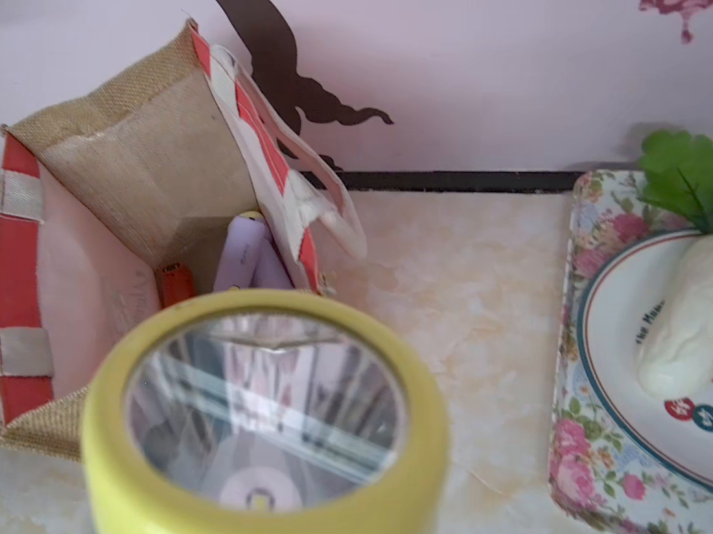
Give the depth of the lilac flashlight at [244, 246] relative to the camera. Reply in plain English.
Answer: The distance from the camera to the lilac flashlight at [244, 246] is 432 mm.
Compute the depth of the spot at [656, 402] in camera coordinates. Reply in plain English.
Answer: Relative to the camera, the spot at [656, 402] sits at a depth of 396 mm.
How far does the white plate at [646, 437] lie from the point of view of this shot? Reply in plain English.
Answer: Along the camera's viewing axis, the white plate at [646, 437] is 386 mm out.
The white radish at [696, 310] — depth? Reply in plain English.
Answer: The camera sees the white radish at [696, 310] at a depth of 379 mm.
